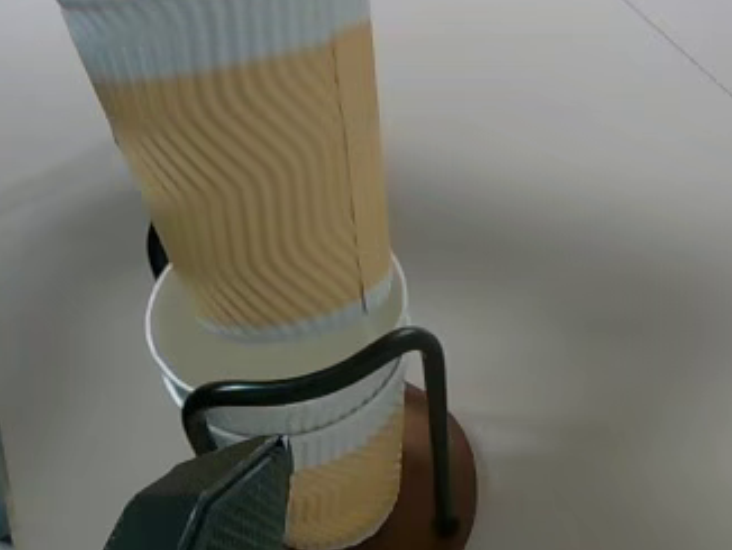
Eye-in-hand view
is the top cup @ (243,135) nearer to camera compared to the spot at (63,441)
Yep
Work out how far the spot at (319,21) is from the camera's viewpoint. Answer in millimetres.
189 mm
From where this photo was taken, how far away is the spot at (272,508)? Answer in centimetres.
9.7 cm
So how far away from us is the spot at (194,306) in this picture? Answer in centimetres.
23.8 cm
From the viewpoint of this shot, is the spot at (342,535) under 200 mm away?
Nope
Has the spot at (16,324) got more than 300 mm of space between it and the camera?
Yep
